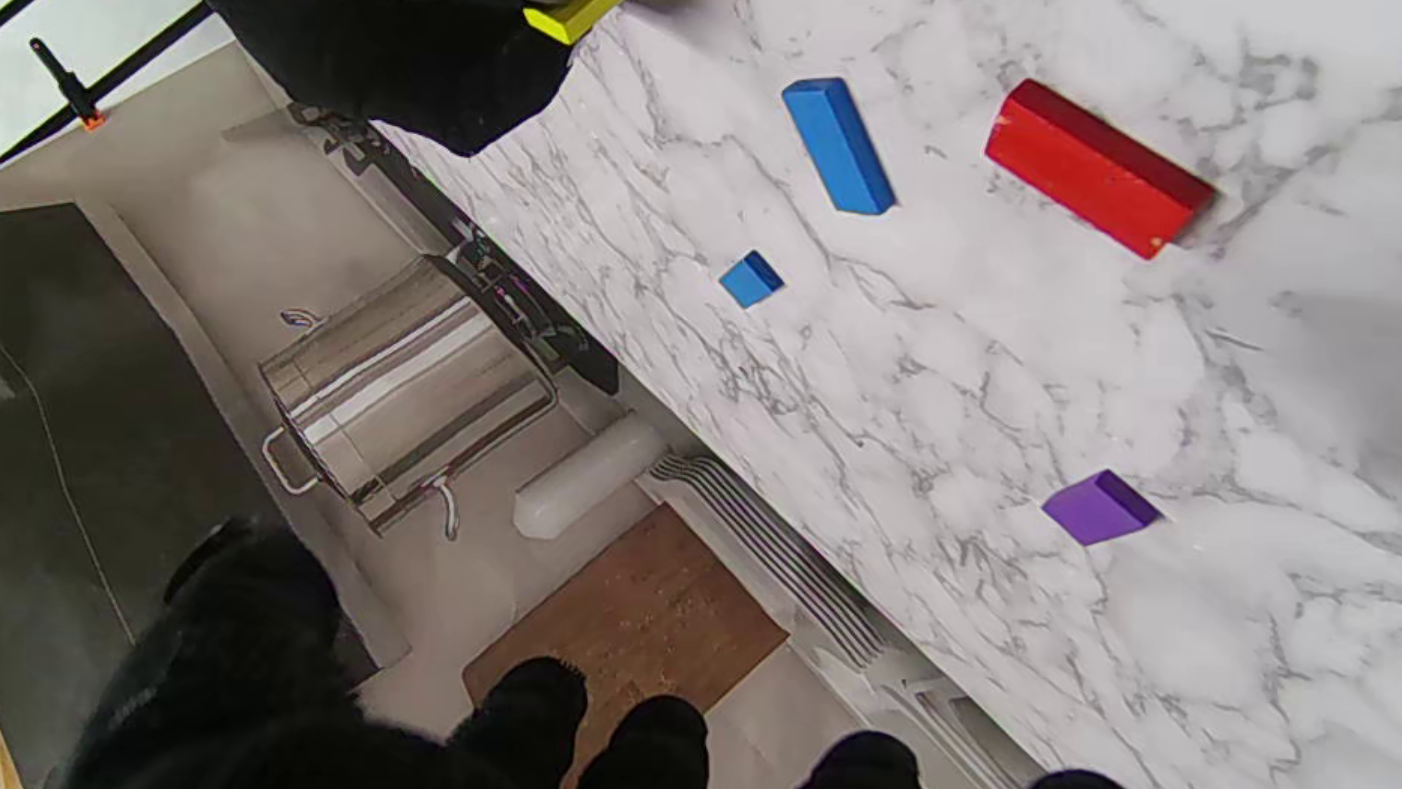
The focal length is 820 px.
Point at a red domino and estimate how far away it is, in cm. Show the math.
Pixel: (1127, 191)
Edges: (999, 113), (1185, 226)
Size in the image = sqrt((1185 - 999)^2 + (226 - 113)^2) = 218 px
Real size: about 4.3 cm
Depth = focal length * real size / size in the image = 820 * 4.3 / 218 = 16.2 cm
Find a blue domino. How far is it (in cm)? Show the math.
Pixel: (821, 104)
Edges: (809, 79), (872, 214)
Size in the image = sqrt((872 - 809)^2 + (214 - 79)^2) = 149 px
Real size: about 4.5 cm
Depth = focal length * real size / size in the image = 820 * 4.5 / 149 = 24.8 cm
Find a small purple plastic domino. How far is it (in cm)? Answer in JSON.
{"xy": [1102, 510], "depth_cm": 26.3}
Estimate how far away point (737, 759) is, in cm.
66.1
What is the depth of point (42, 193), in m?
1.033
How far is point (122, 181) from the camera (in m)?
1.056
